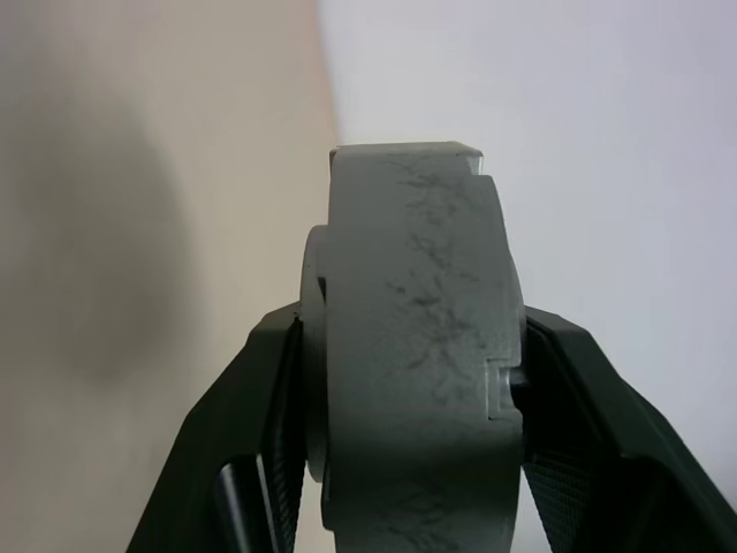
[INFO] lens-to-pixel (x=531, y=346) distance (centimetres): 7.8
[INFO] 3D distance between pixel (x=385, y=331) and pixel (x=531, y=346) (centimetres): 2.8
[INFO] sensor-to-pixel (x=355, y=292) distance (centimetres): 7.0
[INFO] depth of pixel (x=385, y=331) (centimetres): 6.7
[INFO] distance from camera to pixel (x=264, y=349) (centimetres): 7.3
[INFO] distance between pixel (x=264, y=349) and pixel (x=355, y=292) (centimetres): 1.8
